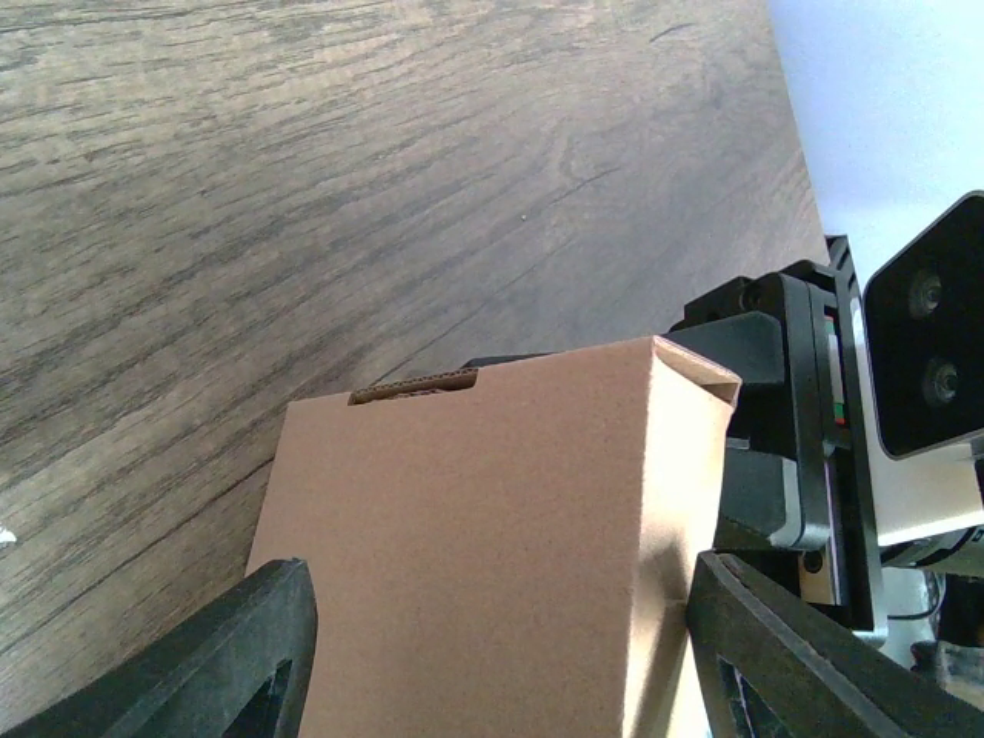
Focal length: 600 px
Question: up or down, end-effector frame, gripper line to the box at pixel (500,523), how far
Give it in millimeters.
Answer: Seen from the wrist camera, the box sits off the gripper axis vertically, at 4mm up.

Question: What is the forward (approach-axis) distance from the jaw tips to the box? Give it in millimeters.
Answer: Measured along the approach axis, the fingertips are short of the box by 13mm.

